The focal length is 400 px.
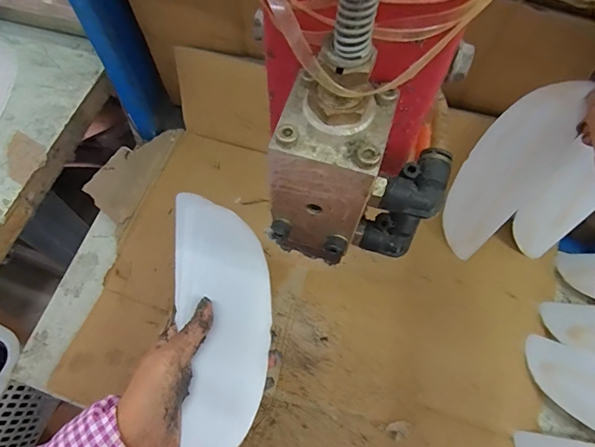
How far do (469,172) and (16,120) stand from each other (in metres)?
0.606

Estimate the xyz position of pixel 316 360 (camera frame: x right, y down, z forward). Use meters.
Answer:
(0.020, 0.157, 0.450)

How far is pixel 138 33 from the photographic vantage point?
1.623 feet

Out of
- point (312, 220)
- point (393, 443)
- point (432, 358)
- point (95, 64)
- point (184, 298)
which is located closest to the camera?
point (312, 220)

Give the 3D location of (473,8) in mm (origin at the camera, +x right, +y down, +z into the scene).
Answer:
(43, -52, 107)

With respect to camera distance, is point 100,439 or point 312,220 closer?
point 312,220

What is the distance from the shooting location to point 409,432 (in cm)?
42.1

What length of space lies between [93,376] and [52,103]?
39.6cm

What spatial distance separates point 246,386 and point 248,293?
0.255 feet

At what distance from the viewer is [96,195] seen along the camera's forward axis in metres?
0.542

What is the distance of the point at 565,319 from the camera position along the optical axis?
46.4 centimetres

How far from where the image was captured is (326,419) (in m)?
0.424

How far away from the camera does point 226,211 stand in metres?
0.373

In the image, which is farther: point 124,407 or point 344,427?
point 344,427

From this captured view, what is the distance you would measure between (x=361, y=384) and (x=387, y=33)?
40.7 centimetres

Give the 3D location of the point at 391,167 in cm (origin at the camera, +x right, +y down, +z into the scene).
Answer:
(3.6, -2.1, 16.1)

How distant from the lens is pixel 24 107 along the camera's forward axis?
0.568m

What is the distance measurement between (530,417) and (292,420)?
0.837ft

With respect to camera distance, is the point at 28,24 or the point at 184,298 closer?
the point at 184,298

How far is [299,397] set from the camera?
43.1 cm

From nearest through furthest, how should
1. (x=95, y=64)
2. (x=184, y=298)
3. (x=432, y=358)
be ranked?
1. (x=184, y=298)
2. (x=432, y=358)
3. (x=95, y=64)

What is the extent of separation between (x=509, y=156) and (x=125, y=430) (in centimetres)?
43.2

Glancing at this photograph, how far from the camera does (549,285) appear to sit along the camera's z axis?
512mm
